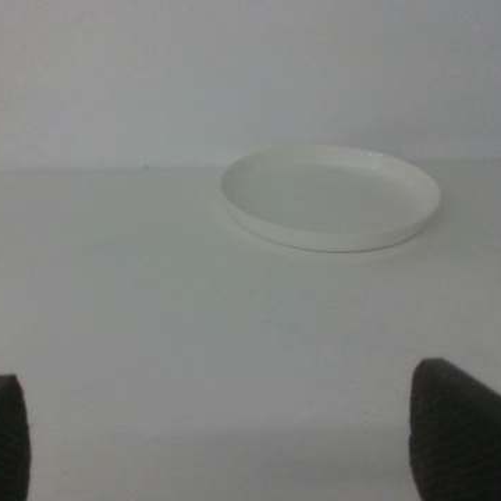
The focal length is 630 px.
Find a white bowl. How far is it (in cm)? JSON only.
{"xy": [330, 198], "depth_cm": 56.1}
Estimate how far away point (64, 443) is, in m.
0.322
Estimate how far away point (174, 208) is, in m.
0.563
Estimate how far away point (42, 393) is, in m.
0.356
